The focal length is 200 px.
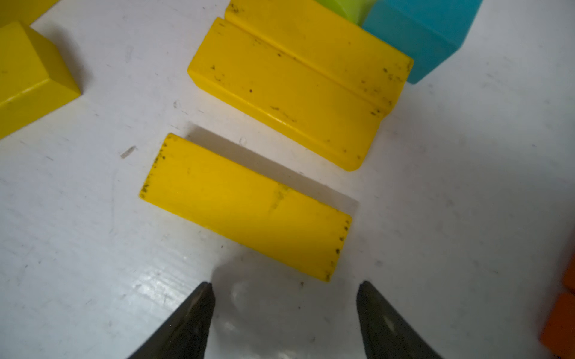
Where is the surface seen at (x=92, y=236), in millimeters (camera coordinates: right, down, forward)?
(-92, 26, 96)

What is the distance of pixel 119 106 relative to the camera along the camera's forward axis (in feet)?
0.332

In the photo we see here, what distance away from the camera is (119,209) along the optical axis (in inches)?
3.85

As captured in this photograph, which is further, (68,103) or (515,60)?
(515,60)

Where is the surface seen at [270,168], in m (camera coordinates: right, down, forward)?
(-0.008, -0.004, 0.105)

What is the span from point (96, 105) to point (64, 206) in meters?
0.048

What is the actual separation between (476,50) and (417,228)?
0.345 feet

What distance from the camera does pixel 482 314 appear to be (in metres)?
0.107

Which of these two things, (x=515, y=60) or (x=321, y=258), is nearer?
(x=321, y=258)

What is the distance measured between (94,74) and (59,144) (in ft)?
0.120

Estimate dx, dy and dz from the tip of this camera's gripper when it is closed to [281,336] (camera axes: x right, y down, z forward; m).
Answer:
(-0.003, 0.022, 0.004)

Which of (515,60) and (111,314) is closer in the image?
(111,314)

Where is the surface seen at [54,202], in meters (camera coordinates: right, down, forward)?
(-0.110, 0.011, 0.096)

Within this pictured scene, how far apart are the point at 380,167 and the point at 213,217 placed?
8.8 cm

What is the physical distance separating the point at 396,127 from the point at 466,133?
4.2 centimetres

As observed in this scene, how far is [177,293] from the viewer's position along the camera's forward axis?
0.319 ft

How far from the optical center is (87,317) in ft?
0.307

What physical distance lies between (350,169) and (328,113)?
2.7 cm

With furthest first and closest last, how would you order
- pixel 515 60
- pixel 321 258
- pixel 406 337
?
pixel 515 60 → pixel 321 258 → pixel 406 337

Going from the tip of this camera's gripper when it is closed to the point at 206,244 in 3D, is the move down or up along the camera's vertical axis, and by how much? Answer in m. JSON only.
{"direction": "up", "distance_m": 0.020}

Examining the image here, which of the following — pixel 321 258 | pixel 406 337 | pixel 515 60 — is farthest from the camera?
pixel 515 60

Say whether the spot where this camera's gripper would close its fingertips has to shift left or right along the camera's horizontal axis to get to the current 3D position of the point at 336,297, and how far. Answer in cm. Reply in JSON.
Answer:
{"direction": "right", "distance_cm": 2.5}

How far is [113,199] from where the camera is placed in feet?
0.321

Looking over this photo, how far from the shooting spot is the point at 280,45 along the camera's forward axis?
0.310 feet

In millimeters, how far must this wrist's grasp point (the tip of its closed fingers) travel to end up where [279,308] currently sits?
11

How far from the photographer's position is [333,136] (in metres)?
0.093

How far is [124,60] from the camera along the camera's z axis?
103mm
